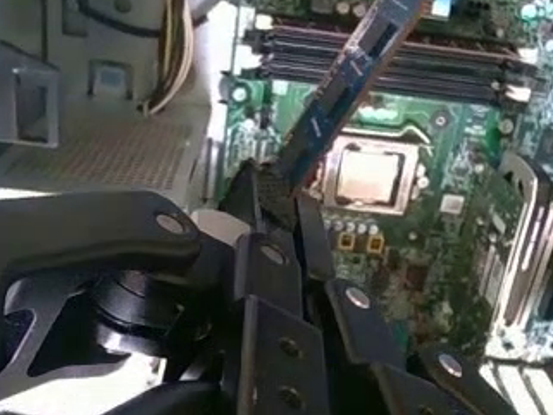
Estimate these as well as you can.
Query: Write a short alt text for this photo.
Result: A black robotic gripper holds a memory stick above a green motherboard inside an open computer case.
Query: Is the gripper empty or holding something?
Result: It is holding something, a long thin circuit board pinched between its fingertips.
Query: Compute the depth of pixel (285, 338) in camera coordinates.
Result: 0.092 metres
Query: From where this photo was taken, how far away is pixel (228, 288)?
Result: 0.111 metres
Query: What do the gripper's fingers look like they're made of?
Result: They look like black plastic or coated metal links joined with silver metal fasteners.
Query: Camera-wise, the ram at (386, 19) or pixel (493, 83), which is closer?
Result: the ram at (386, 19)
